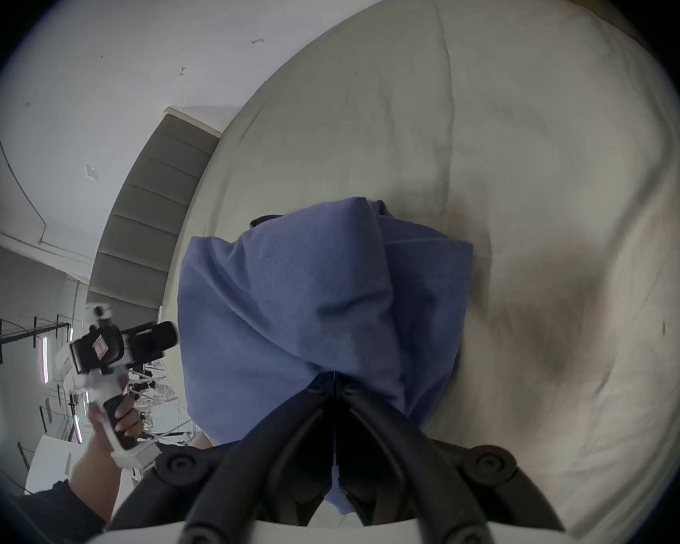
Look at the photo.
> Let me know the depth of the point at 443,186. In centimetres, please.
10.9 cm
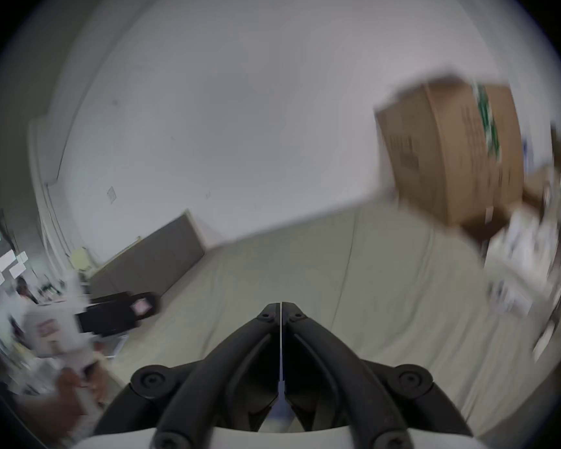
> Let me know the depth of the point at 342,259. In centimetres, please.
66.8 cm
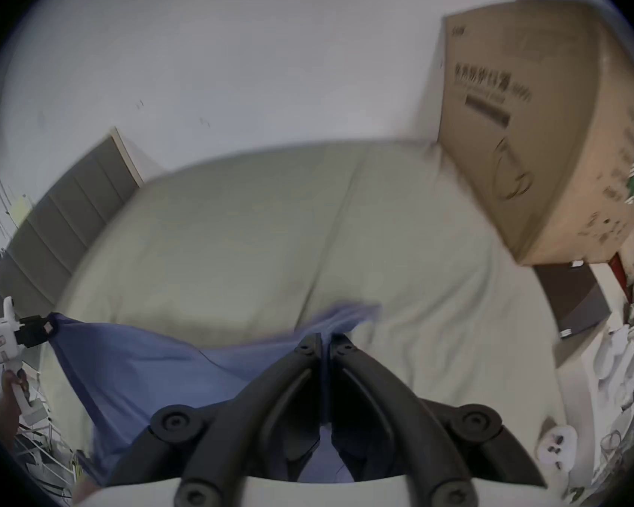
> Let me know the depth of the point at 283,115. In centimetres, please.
67.7 cm
